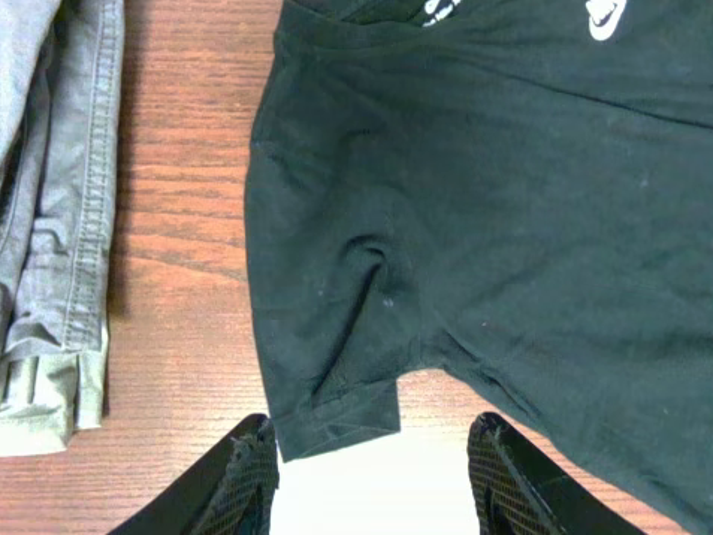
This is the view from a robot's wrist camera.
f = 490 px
[request] how far do the fingers have to go forward to get to the black fabric located at column 547, row 199
[reply] around 21.1 centimetres
[request] Side offset from my fingertips to the black fabric located at column 547, row 199?
[reply] right: 10.5 centimetres
